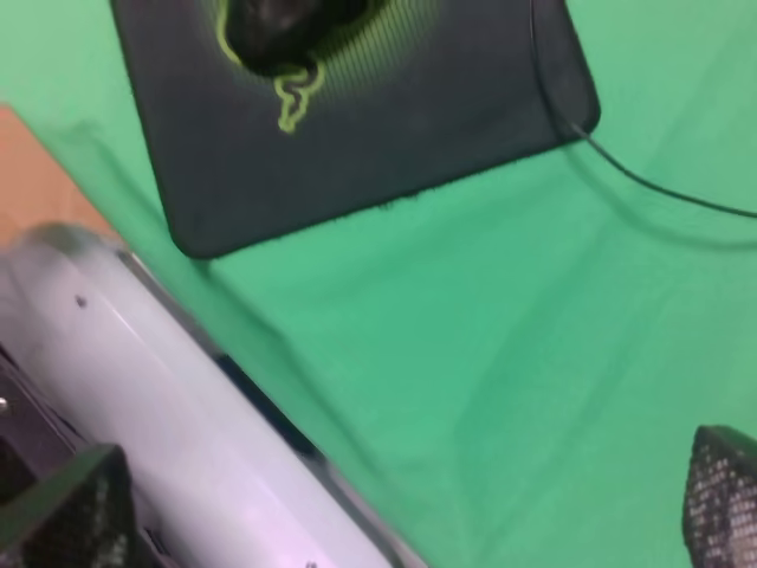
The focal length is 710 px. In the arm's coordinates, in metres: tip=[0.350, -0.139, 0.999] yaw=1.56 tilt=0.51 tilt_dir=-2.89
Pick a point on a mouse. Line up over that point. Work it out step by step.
Mouse: pixel (272, 34)
Going straight down, the gripper lands at: (455, 392)
Gap right in the image ≈ -0.094 m
Gap up in the image ≈ 0.194 m
Image right, in the arm's axes = (cos(yaw), sin(yaw)) = (cos(1.56), sin(1.56)) = (0.011, 1.000)
Image up, in the arm's axes = (-sin(yaw), cos(yaw)) = (-1.000, 0.011)
Move = gap right * image right + gap up * image up = -0.094 * (0.011, 1.000) + 0.194 * (-1.000, 0.011) = (-0.195, -0.092) m
Goal = tip + move = (0.350, -0.139) + (-0.195, -0.092) = (0.155, -0.231) m
Length of the move = sqrt((-0.195)^2 + (-0.092)^2) = 0.216 m
Lined up before the move (within 0.02 m)? 0.216 >= 0.02, so no
